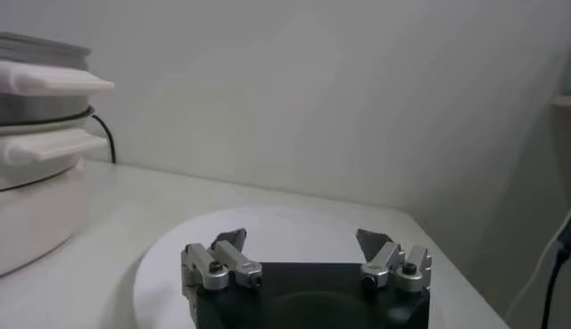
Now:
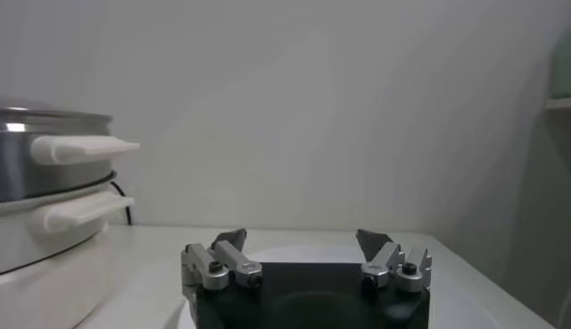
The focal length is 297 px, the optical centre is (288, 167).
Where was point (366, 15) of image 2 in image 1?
out of view
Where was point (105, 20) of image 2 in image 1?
out of view
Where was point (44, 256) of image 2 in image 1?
[8, 186]
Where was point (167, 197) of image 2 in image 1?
[152, 140]
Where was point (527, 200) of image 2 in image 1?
[509, 194]
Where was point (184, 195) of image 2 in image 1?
[170, 140]
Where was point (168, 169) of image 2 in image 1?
[155, 112]
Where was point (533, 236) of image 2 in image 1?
[507, 228]
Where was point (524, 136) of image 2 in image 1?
[521, 129]
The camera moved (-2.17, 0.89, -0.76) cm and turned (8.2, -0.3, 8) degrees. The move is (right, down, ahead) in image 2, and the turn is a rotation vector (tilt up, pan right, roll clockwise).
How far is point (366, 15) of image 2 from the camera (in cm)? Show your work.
Match in image 1: out of view, so can't triangulate
Depth by eye ≈ 54.3 cm
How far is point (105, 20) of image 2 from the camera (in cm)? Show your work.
Match in image 1: out of view, so can't triangulate
Depth by eye ≈ 56.5 cm
